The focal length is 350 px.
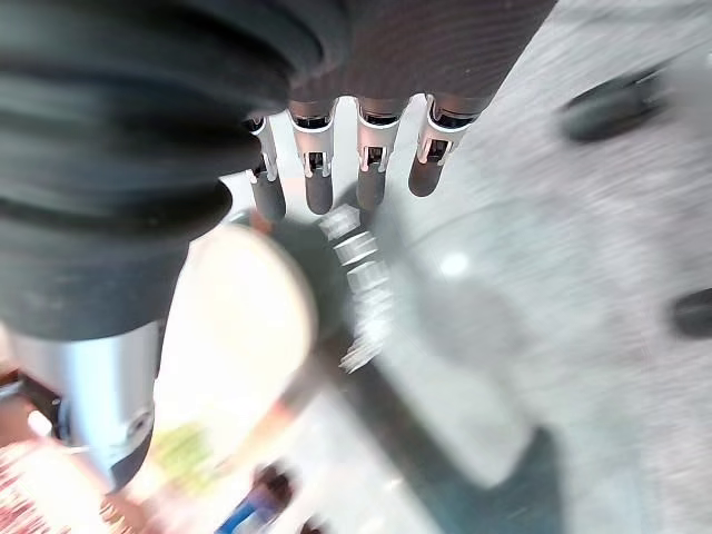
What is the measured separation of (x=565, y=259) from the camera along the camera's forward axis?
22.97 inches

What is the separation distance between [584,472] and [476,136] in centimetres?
69.0

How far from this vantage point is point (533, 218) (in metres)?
0.59

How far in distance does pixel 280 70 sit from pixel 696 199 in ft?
2.20

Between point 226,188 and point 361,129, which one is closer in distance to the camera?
point 226,188

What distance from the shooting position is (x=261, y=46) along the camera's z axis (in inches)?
2.02

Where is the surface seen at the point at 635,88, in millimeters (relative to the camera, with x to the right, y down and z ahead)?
(394, -259, 464)

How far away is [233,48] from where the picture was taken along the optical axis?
0.05 metres

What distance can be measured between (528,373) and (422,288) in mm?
262

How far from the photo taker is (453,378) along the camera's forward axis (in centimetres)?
79.5

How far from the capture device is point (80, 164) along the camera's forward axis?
0.126 feet

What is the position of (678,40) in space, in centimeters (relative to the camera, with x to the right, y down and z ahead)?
(43.4, -31.1, 43.8)

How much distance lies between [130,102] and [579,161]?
64.5cm

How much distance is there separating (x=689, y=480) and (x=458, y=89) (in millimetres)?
885

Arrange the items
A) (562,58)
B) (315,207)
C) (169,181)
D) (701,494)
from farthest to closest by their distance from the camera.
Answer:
(701,494) > (562,58) > (315,207) > (169,181)

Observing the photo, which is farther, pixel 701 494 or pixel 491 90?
pixel 701 494

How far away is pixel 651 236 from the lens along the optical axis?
51.9 cm

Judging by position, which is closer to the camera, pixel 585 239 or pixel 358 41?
pixel 358 41

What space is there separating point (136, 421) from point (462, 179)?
65.2cm

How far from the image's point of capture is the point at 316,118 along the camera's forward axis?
12.1 centimetres

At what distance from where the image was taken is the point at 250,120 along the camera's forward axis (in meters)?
0.07

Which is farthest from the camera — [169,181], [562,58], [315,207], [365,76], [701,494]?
[701,494]

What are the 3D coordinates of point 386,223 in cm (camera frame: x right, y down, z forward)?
(10.1, -12.9, 74.8)
